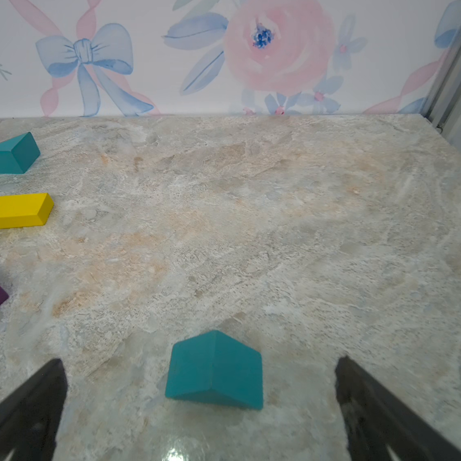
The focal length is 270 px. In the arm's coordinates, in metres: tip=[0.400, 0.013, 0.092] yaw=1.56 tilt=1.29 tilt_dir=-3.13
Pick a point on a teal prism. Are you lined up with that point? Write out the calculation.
Teal prism: at (214, 370)
Where the gripper would land if it went straight down: (212, 432)
Offset right in the image: about 0.001 m
Offset up in the image: about 0.020 m
Image right, in the arm's axes = (cos(yaw), sin(yaw)) = (cos(1.56), sin(1.56)) = (0.011, 1.000)
Image up, in the arm's axes = (-sin(yaw), cos(yaw)) = (-1.000, 0.011)
Move = offset right * image right + offset up * image up = 0.001 * (0.011, 1.000) + 0.020 * (-1.000, 0.011) = (-0.020, 0.001) m
Target = tip + move = (0.400, 0.013) + (-0.020, 0.001) = (0.380, 0.014) m
Distance to move = sqrt((-0.020)^2 + 0.001^2) = 0.02002 m
Lined up (within 0.02 m)? 0.02002 >= 0.02, so no
